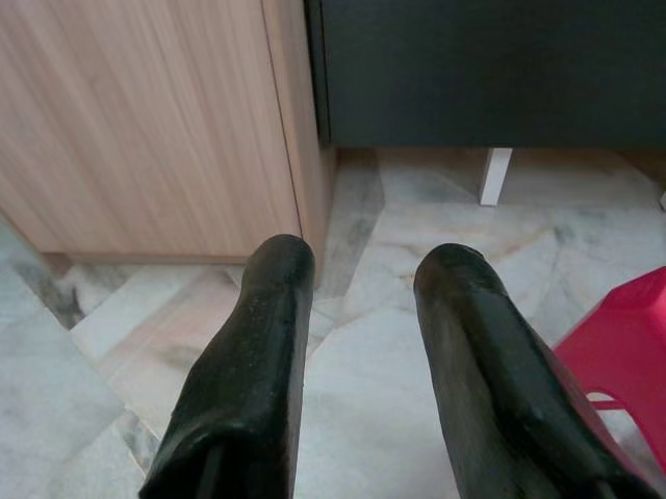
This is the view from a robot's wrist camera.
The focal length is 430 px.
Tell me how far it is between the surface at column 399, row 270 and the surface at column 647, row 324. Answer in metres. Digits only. 0.624
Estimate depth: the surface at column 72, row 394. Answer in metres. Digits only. 0.738
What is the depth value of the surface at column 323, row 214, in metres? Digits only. 0.888
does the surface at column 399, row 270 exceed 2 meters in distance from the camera no
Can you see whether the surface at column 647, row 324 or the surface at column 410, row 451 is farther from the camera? surface at column 410, row 451
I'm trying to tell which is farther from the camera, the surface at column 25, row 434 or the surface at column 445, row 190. surface at column 445, row 190
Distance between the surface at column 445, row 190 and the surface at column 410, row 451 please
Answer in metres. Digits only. 0.640
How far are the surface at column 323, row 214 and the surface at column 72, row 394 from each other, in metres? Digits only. 0.567
